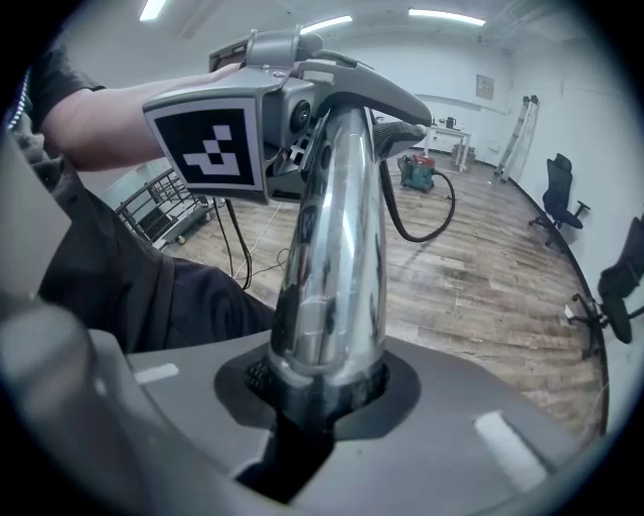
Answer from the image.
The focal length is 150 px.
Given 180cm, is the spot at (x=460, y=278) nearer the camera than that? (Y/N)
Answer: Y.
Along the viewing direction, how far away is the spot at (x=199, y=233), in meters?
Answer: Approximately 1.913m.
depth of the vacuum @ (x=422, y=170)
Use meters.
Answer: Approximately 1.537m.
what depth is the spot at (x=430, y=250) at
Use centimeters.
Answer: Approximately 109.4cm.
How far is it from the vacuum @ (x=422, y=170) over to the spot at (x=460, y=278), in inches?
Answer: Approximately 54.6in.
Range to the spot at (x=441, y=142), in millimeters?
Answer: Approximately 2829mm.
